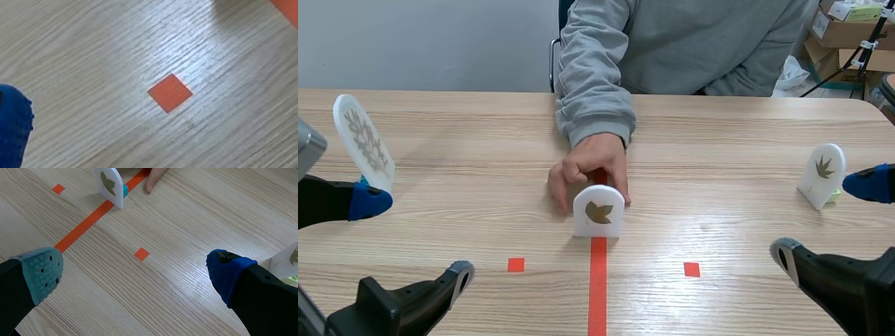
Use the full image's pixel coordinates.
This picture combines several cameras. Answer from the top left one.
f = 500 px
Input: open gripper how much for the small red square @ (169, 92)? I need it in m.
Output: 0.021 m.
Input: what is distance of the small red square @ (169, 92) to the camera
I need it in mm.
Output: 309 mm.
